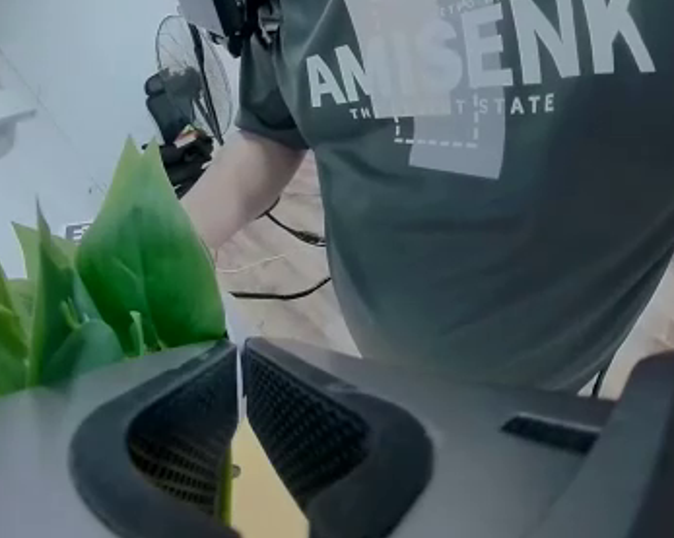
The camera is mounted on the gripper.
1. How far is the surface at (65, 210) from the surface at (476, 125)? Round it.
2.05 meters
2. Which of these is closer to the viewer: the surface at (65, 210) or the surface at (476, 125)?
The surface at (476, 125)
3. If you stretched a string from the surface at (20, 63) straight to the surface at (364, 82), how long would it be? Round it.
2.89 meters
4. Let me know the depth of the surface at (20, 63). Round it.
0.99 meters
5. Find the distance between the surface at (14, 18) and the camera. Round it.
0.77 meters
